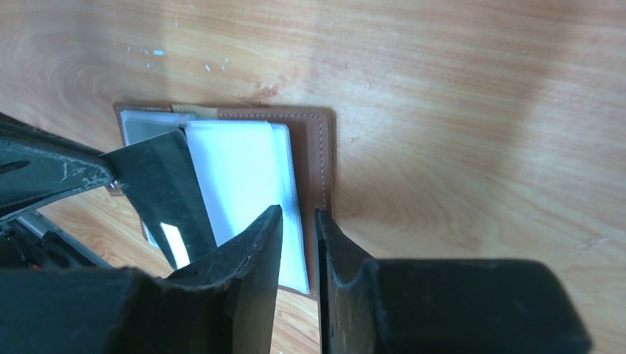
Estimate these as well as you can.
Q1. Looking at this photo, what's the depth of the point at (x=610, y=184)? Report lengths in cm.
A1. In this image, the depth of the point at (x=610, y=184) is roughly 9.6 cm.

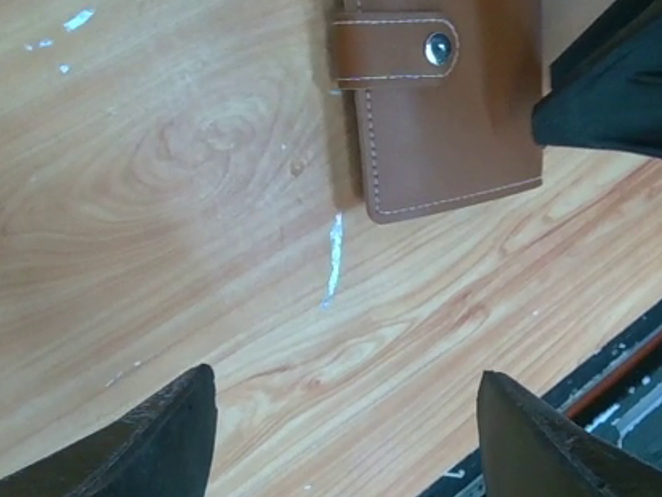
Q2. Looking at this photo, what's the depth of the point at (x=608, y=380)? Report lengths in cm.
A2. In this image, the depth of the point at (x=608, y=380) is roughly 32.8 cm.

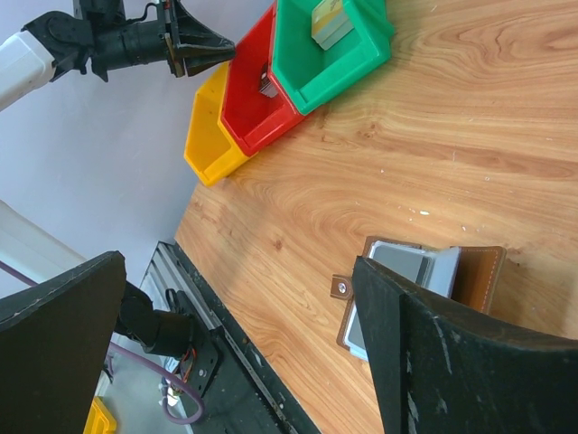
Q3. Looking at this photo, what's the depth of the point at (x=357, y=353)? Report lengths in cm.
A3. In this image, the depth of the point at (x=357, y=353) is roughly 33.2 cm.

